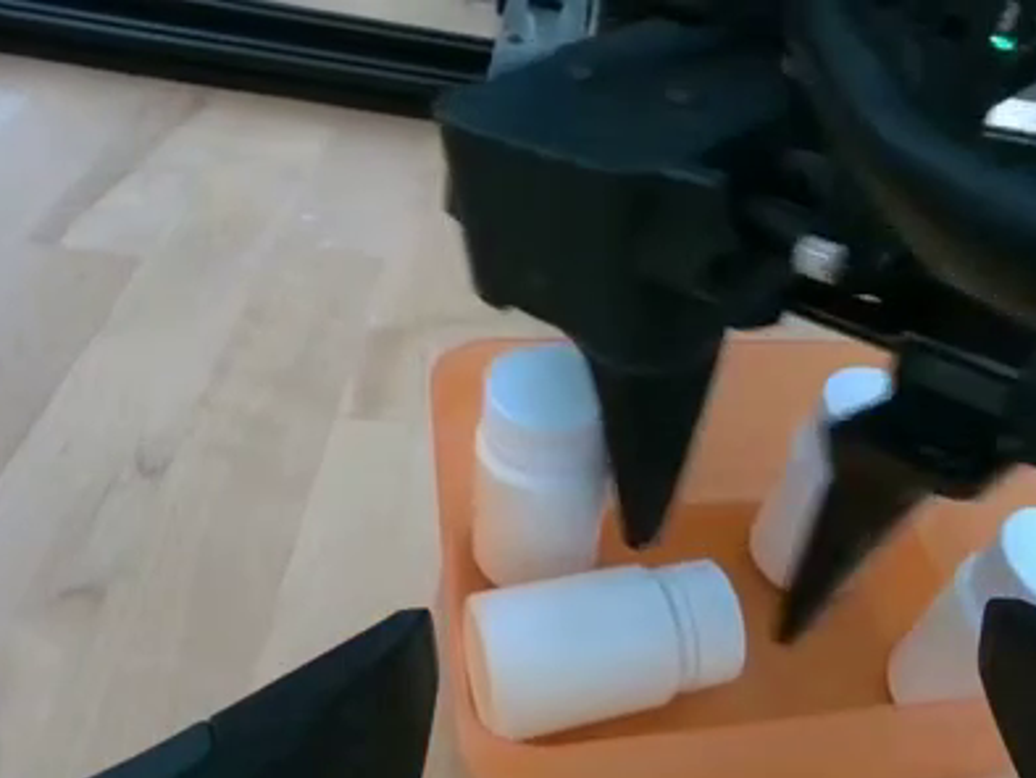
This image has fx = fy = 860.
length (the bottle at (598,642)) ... 7 cm
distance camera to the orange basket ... 21 cm
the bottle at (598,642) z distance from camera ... 22 cm
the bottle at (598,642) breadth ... 4 cm
